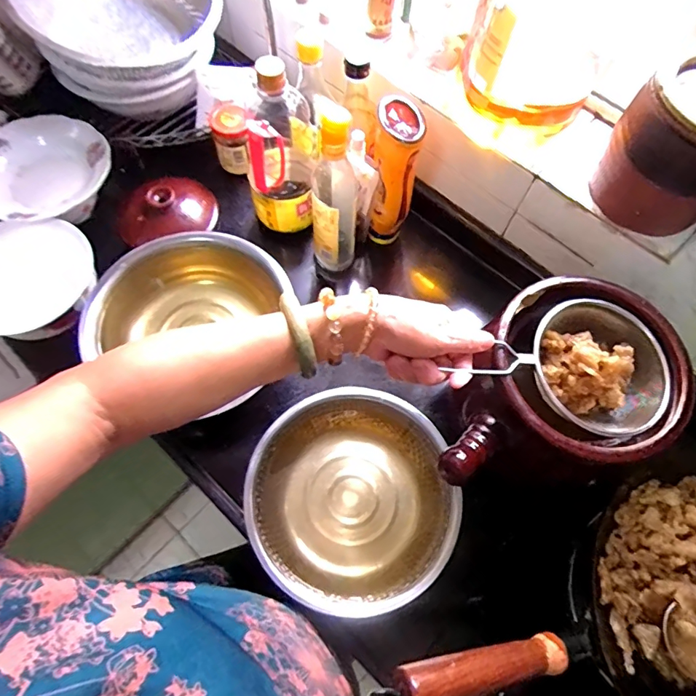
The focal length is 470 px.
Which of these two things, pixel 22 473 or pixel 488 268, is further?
pixel 488 268

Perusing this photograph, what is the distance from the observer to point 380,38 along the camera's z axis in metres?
0.679

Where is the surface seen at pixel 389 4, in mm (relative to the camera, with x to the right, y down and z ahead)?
(57, -478, 648)

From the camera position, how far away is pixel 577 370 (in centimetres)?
46.3

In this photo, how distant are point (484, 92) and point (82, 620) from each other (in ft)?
1.946

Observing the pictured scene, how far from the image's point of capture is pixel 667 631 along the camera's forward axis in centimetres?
46.2

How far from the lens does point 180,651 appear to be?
0.232m

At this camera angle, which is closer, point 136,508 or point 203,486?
point 203,486

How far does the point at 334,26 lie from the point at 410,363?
570 millimetres

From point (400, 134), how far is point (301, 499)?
18.18 inches

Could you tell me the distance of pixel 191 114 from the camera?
2.640ft

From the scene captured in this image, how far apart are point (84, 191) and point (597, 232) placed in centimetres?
70.2

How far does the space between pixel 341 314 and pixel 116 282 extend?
39.5cm

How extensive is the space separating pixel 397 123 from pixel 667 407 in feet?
1.399

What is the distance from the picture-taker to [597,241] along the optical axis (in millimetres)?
594

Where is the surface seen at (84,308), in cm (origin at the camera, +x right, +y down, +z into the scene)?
(-34.4, -5.2, 61.0)

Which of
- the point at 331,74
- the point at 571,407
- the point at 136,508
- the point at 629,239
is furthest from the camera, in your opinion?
the point at 136,508

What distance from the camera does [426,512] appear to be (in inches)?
22.57

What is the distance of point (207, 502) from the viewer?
144.2 cm

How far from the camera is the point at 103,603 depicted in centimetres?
23.1

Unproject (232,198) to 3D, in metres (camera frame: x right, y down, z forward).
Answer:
(-0.193, -0.250, 0.782)

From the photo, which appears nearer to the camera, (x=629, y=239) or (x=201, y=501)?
(x=629, y=239)

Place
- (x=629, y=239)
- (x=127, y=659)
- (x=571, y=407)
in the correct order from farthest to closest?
1. (x=629, y=239)
2. (x=571, y=407)
3. (x=127, y=659)
